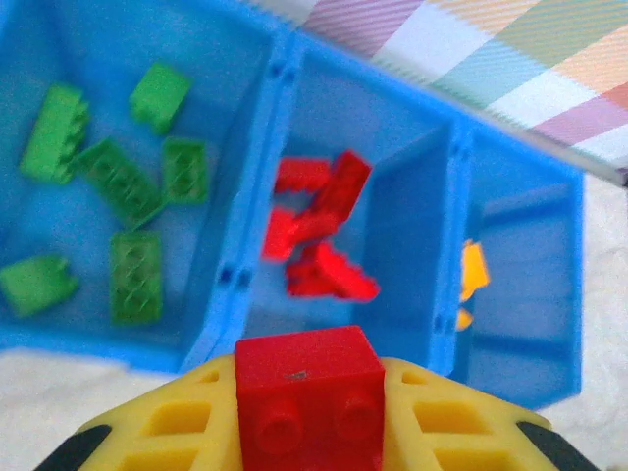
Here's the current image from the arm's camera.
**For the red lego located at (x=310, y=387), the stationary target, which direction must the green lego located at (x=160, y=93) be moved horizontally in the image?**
Right.

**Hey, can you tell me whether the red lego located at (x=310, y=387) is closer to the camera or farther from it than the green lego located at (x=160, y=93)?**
Closer.

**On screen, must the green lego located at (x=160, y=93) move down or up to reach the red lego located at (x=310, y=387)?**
Down.

